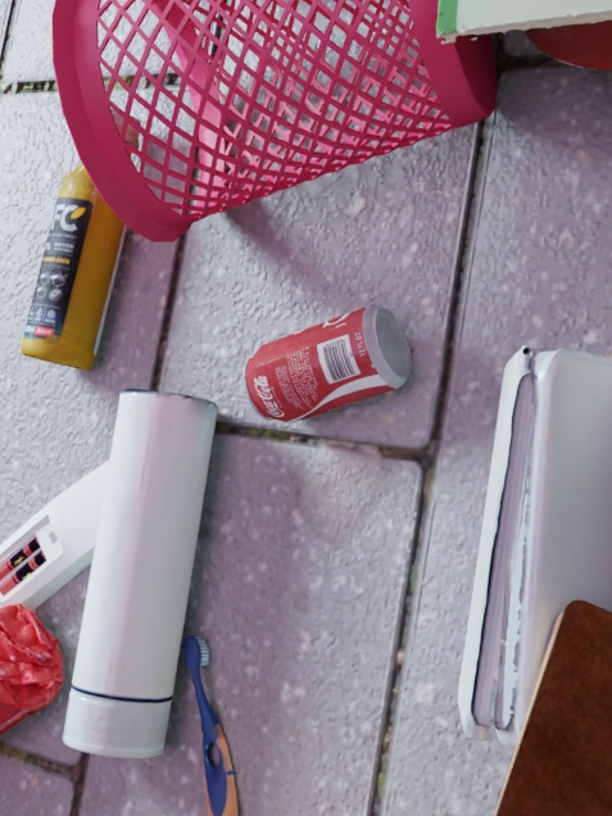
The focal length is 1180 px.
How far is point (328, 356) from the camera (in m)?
0.703
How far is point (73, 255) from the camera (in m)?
0.826
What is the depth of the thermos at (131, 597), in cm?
76.4
